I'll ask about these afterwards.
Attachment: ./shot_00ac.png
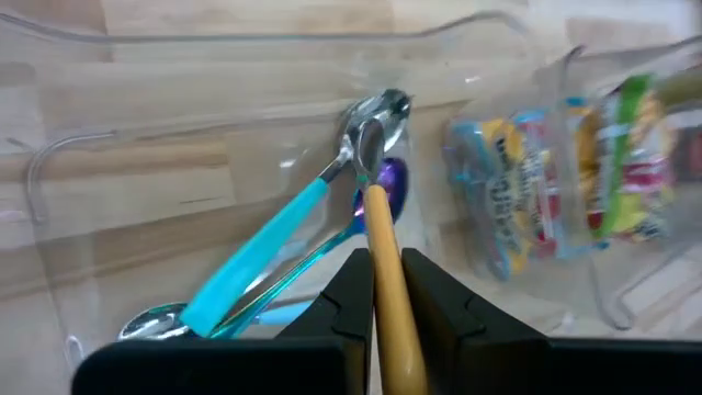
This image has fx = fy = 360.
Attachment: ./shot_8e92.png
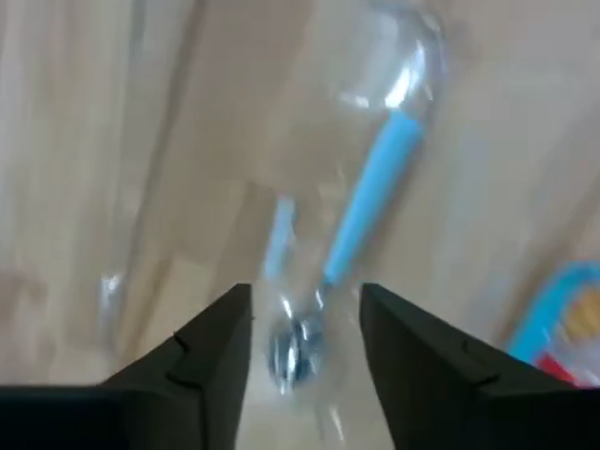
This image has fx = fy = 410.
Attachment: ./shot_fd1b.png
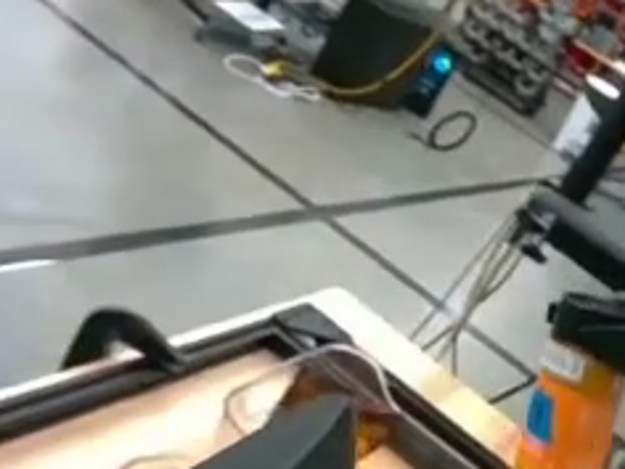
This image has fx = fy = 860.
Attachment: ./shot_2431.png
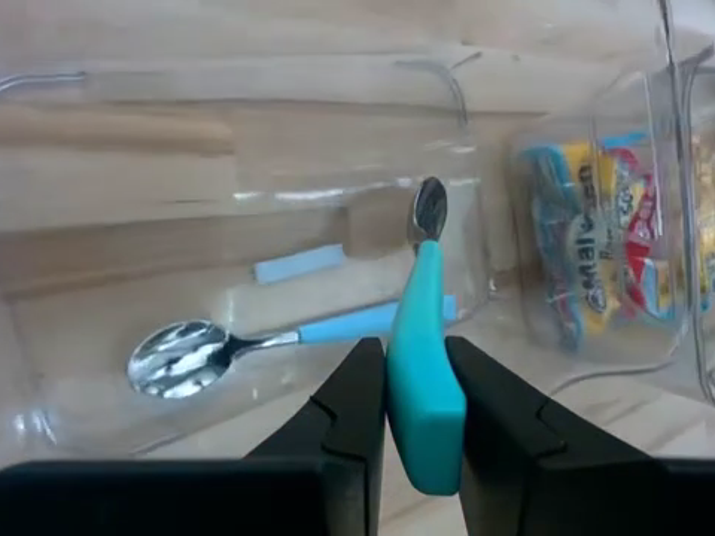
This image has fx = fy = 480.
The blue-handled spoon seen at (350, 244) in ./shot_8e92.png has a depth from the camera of 22 cm.
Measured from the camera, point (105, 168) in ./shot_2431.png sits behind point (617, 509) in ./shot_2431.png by 14 cm.
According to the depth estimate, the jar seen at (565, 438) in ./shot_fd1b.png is 44 cm from the camera.
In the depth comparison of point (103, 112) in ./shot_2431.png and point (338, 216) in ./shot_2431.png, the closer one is point (103, 112) in ./shot_2431.png.
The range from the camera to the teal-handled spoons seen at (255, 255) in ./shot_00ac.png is 20 cm.
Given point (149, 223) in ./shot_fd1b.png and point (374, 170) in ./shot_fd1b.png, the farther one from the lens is point (374, 170) in ./shot_fd1b.png.
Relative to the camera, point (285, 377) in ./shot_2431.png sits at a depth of 22 cm.
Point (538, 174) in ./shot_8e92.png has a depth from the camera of 21 cm.
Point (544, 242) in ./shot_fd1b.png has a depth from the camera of 124 cm.
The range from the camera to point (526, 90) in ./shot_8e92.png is 19 cm.
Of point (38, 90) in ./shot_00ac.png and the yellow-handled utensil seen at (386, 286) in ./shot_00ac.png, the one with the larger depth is point (38, 90) in ./shot_00ac.png.
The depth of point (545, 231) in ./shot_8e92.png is 22 cm.
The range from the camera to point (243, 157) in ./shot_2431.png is 21 cm.
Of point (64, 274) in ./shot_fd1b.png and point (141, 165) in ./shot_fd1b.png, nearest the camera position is point (64, 274) in ./shot_fd1b.png.
